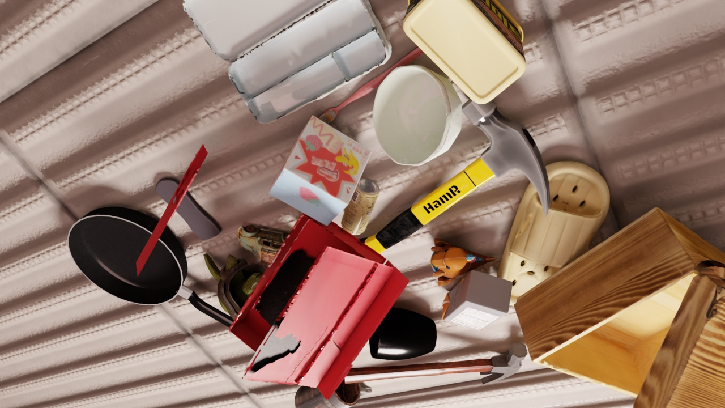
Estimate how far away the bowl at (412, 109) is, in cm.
62.4
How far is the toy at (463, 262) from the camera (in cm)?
74.7
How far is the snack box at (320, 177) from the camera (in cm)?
67.8
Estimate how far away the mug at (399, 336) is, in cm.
87.7
